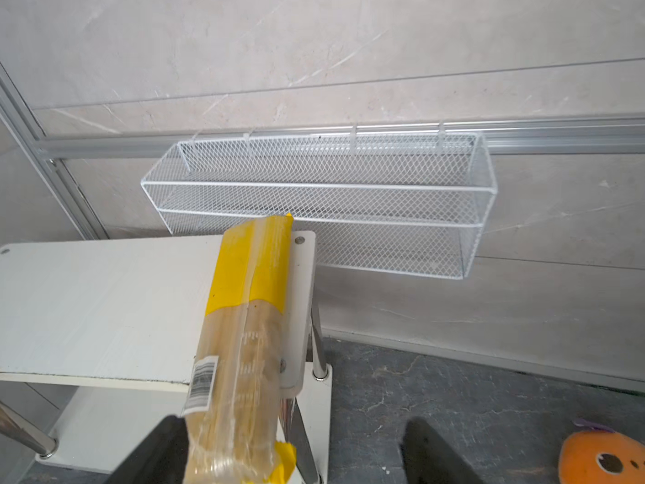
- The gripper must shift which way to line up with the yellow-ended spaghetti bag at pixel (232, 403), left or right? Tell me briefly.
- Left.
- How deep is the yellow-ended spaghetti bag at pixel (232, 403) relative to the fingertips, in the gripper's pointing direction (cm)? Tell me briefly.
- Roughly 7.9 cm ahead of the tips.
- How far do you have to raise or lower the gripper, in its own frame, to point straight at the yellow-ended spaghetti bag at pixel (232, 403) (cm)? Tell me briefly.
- Move 8.8 cm down.
